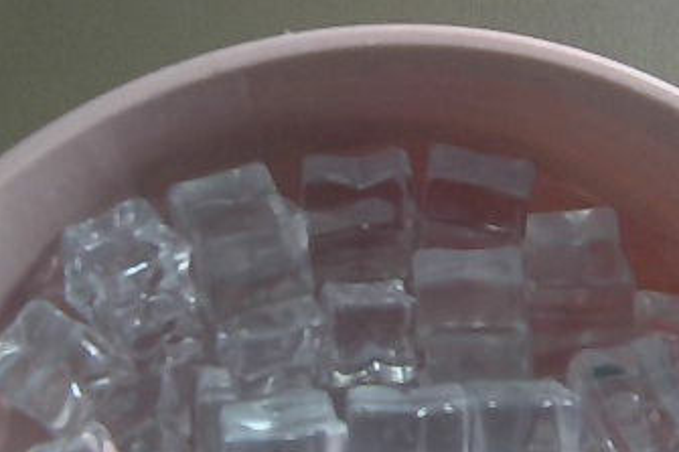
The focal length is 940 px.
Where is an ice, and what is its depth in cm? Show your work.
Location: (47, 365)
Edges: (5, 331), (97, 401)
Apparent size = √((97 − 5)² + (401 − 331)²) = 116 px
True size ≈ 2.2 cm
Depth = focal length × true size / apparent size = 940 × 2.2 / 116 = 17.8 cm
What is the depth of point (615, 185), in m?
0.190
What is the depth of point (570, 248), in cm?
19.7
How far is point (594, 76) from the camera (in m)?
0.150
